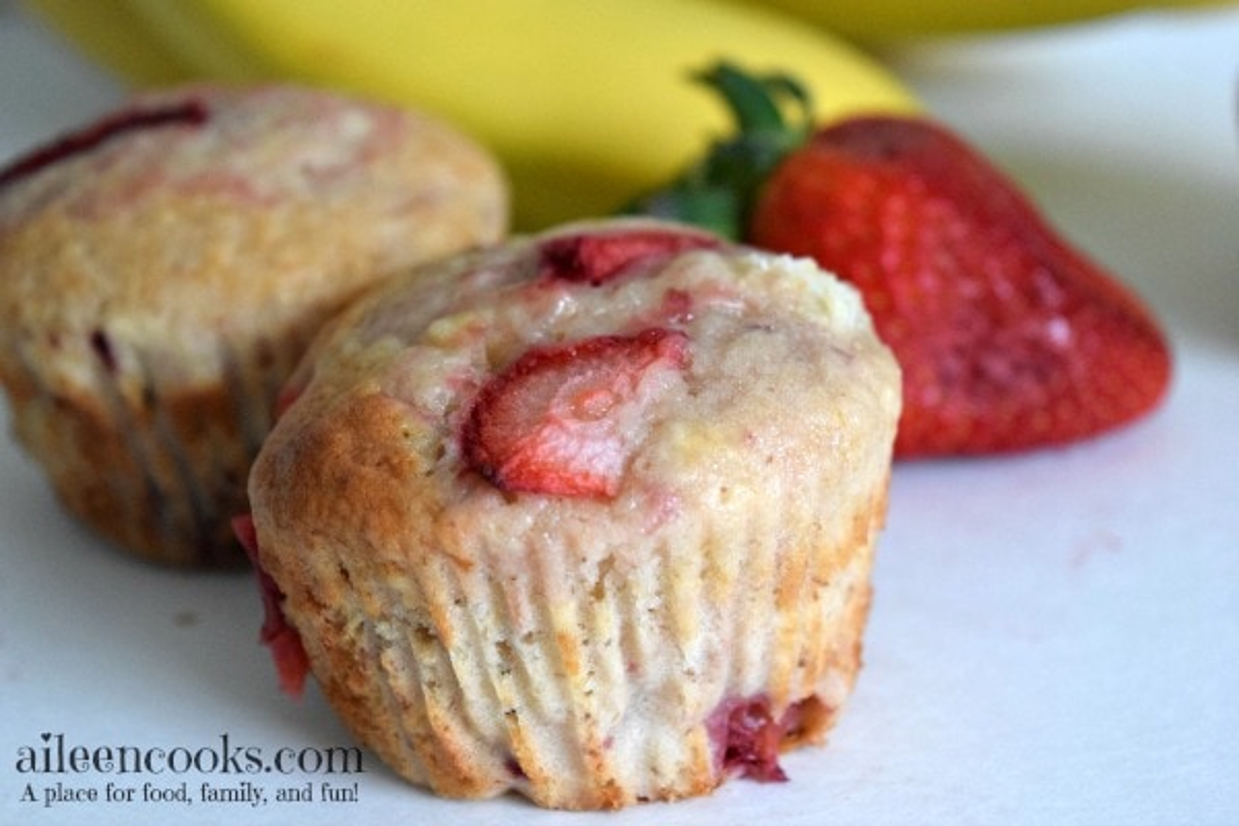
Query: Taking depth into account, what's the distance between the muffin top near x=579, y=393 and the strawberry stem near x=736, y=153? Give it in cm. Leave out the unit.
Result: 9.3
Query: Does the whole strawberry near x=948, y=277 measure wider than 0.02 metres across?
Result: yep
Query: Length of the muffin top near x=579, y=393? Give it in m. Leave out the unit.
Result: 0.062
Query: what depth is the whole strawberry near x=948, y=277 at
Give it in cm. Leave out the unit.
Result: 33.1
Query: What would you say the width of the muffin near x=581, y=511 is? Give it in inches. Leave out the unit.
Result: 2.6
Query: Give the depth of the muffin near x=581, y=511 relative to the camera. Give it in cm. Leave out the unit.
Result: 25.8
